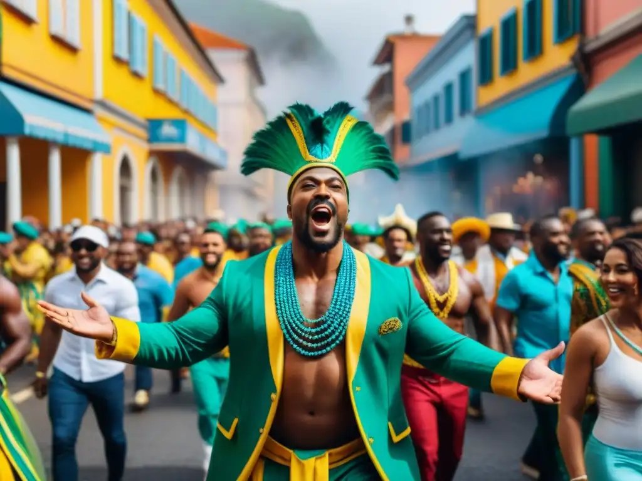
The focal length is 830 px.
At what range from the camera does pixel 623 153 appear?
15930 mm

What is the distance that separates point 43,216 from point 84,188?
1.71 meters

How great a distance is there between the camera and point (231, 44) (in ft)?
177

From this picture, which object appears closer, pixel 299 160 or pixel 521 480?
pixel 299 160

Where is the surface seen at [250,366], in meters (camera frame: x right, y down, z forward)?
(-0.27, 0.49, 3.22)

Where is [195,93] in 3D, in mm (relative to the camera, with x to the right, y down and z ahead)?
(-5505, -6498, 36719)

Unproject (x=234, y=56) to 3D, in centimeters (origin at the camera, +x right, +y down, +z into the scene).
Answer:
(-556, -1191, 5381)

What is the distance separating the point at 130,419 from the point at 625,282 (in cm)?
586

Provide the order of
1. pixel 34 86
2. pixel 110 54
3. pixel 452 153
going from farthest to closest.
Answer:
pixel 452 153 > pixel 110 54 > pixel 34 86

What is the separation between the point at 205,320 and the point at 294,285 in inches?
15.0

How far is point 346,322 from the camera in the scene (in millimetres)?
3240

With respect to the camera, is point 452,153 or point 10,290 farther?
point 452,153

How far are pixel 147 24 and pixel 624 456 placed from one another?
2475 cm

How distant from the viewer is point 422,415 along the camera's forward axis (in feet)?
17.0

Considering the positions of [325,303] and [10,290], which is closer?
[325,303]

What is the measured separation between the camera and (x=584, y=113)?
47.1 feet

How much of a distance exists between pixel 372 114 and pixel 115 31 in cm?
3561

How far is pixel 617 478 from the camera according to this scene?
3.47m

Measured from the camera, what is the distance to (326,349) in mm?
3225

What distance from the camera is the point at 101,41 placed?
20.8 metres

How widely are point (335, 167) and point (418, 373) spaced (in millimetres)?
2362

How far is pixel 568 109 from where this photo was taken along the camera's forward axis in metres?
16.4

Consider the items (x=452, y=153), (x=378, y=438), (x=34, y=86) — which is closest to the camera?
(x=378, y=438)
